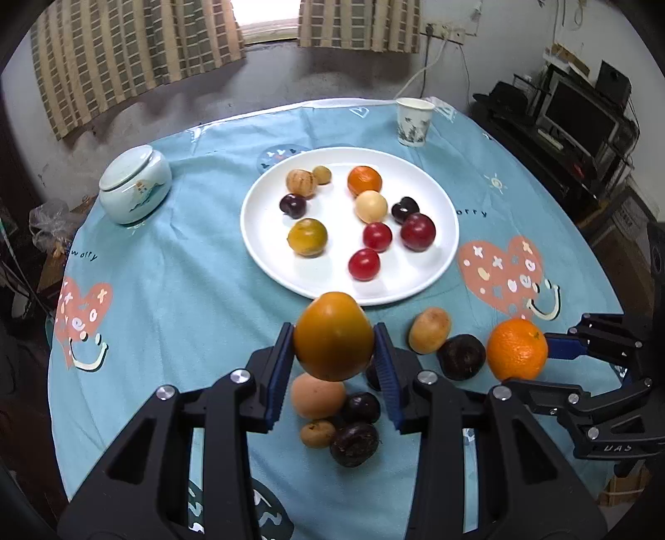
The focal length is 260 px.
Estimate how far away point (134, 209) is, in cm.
29.0
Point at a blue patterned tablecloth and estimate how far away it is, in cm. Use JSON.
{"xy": [175, 291], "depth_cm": 25.1}
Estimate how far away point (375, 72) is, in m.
0.84
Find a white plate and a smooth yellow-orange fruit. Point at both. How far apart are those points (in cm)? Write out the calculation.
White plate: pixel (266, 233), depth ≈ 28.4 cm
Smooth yellow-orange fruit: pixel (333, 337), depth ≈ 10.2 cm
Gap across the image ≈ 10.0 cm
Depth gap = 28.4 − 10.2 = 18.2 cm
Distance = √(gap across the image² + depth gap²) = √(10.0² + 18.2²) = 20.8 cm
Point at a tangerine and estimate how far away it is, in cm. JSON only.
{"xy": [516, 349], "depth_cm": 11.2}
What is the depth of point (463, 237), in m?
0.30
